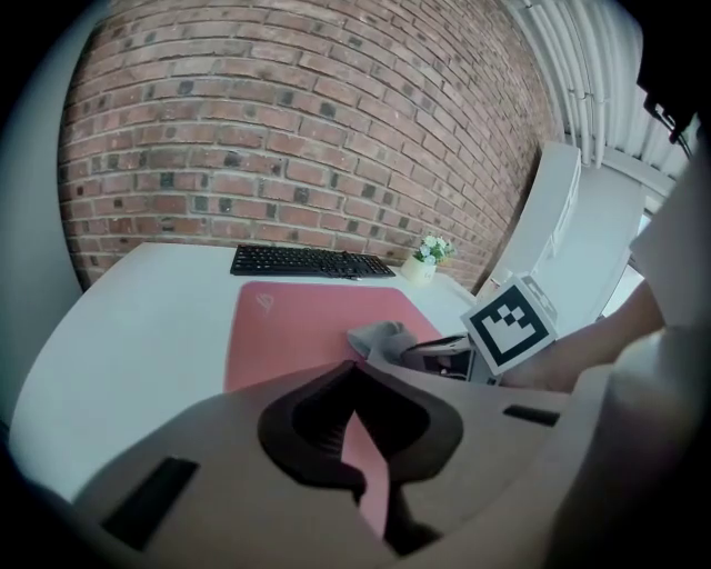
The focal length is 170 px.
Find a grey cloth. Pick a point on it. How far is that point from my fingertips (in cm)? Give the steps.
Where the fingertips would meet: at (364, 357), depth: about 11.0 cm
Grey cloth: at (383, 340), depth: about 23.6 cm
Ahead = object depth - fingertip depth = 23.6 - 11.0 = 12.6 cm
Right of the fingertips: about 3.8 cm
Down from the fingertips: about 3.5 cm
Total distance = sqrt(ahead^2 + right^2 + down^2) = sqrt(12.6^2 + 3.8^2 + 3.5^2) = 13.6 cm
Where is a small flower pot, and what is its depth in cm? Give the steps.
Pixel: (420, 273)
Edge pixels: (402, 266), (432, 277)
Apparent size = sqrt((432 - 402)^2 + (277 - 266)^2) = 32 px
Actual size: about 11.2 cm
Depth = focal length * actual size / apparent size = 170 * 11.2 / 32 = 59.5 cm
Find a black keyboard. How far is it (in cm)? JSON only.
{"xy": [252, 259], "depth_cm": 34.2}
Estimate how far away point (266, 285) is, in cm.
31.2
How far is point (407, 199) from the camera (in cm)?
53.7
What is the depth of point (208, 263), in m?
0.30
